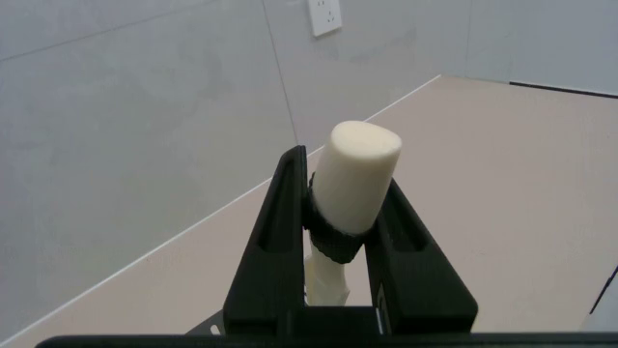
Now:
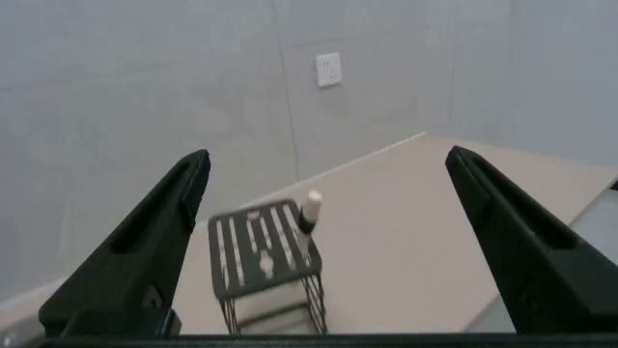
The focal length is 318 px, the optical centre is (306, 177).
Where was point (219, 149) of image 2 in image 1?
[197, 139]
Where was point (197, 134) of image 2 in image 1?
[164, 126]
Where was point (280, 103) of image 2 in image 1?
[267, 67]
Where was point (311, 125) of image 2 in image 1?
[308, 88]
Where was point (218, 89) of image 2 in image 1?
[182, 60]
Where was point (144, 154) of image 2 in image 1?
[97, 164]
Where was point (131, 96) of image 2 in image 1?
[58, 90]
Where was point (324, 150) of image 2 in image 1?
[327, 115]
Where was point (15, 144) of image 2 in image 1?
out of view
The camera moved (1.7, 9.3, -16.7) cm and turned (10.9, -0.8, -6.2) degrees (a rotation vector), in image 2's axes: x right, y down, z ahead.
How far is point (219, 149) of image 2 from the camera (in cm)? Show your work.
Match in image 1: (197, 139)
Lens distortion: small
Without the rotation = (197, 139) rotated by (-10.9, 0.8, 6.2) degrees = (204, 188)
Shift in y = 188 - 149 = 39 px
Pixels from centre = 188 - 177 = 11 px
Depth = (focal length * move down - pixels from centre * move ahead) / shift = (318 * 9.3 - 11 * (-16.7)) / 39 = (2957.4 - (-183.7)) / 39 = 3141.1 / 39 = 80.5 cm
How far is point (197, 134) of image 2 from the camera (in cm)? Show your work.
Match in image 1: (164, 126)
Lens distortion: small
Without the rotation = (164, 126) rotated by (-10.9, 0.8, 6.2) degrees = (175, 173)
Shift in y = 173 - 134 = 39 px
Pixels from centre = 173 - 177 = -4 px
Depth = (focal length * move down - pixels from centre * move ahead) / shift = (318 * 9.3 - (-4) * (-16.7)) / 39 = (2957.4 - 66.8) / 39 = 2890.6 / 39 = 74.1 cm
